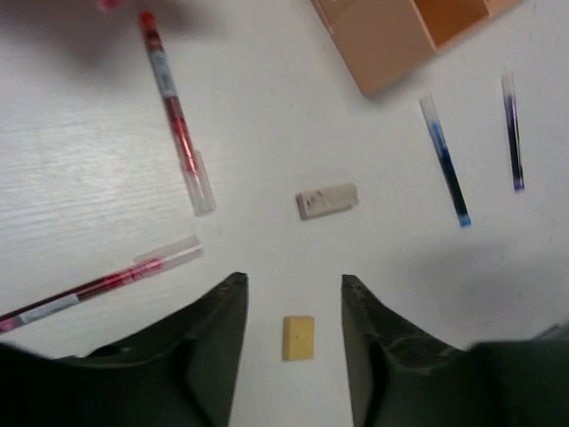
1. Which side of the red pen at pixel column 194, row 174, right or left, should a spoon go if it must sit between the red pen at pixel column 194, row 174 and the blue pen at pixel column 428, row 107 in the picture?
right
2. If we want the blue pen at pixel column 428, row 107 and the red pen at pixel column 194, row 174 less likely to touch, which way should the blue pen at pixel column 428, row 107 be nudged sideways in the picture, right or left?
right
3. Were the photo printed and hung upside down on a wall, which of the blue pen at pixel column 428, row 107 or the red pen at pixel column 194, row 174 would be seen nearer the ceiling?
the red pen
